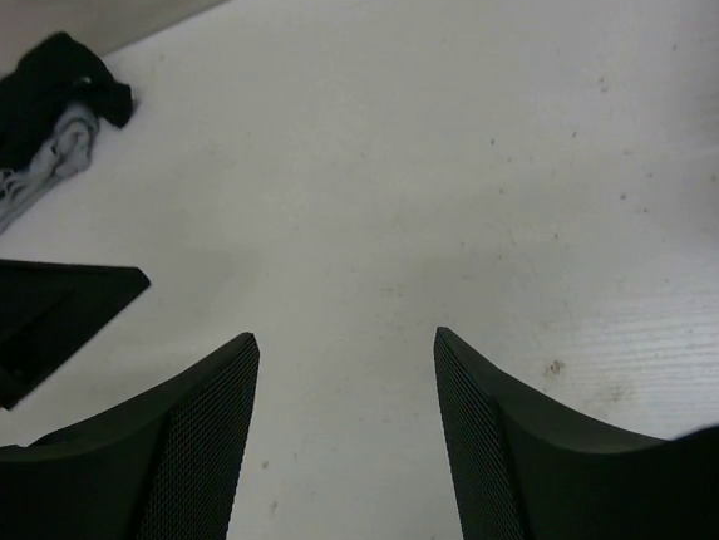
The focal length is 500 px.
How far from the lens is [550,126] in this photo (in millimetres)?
327

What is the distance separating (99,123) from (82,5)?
0.17m

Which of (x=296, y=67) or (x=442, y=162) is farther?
(x=296, y=67)

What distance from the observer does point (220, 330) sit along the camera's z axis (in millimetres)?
396

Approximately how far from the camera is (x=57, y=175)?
583mm

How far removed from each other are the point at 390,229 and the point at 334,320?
7.7 centimetres

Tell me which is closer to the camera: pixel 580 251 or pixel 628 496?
pixel 628 496

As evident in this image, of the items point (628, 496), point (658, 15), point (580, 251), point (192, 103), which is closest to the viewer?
point (628, 496)

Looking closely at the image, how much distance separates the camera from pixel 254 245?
412 millimetres

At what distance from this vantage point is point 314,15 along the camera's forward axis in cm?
48.5

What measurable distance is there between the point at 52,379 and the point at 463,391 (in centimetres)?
49.4

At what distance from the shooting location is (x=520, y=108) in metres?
0.34

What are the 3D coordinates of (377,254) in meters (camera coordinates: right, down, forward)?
(0.013, -0.011, 0.354)

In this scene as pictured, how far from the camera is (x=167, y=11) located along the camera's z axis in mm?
627

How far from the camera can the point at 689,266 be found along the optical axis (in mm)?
261

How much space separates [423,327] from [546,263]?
0.09 metres

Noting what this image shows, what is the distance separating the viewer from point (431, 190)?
35.2 cm

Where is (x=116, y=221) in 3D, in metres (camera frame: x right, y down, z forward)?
(-0.255, -0.051, 0.515)

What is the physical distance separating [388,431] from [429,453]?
0.097 feet

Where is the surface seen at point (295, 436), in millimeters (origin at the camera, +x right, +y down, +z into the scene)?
(-43, 112, 332)

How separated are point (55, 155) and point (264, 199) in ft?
1.02

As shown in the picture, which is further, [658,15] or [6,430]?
[6,430]

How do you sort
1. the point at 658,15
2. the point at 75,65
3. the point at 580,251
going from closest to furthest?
the point at 580,251 → the point at 658,15 → the point at 75,65
